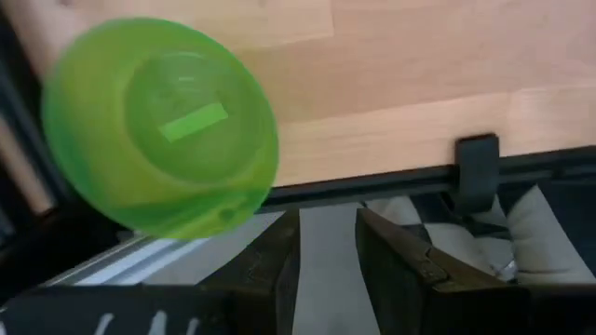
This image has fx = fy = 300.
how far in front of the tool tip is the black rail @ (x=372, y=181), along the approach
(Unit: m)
about 0.100 metres
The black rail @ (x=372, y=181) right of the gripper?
yes
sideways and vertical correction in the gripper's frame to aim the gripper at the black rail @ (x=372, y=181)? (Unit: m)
0.040 metres right, 0.024 metres down
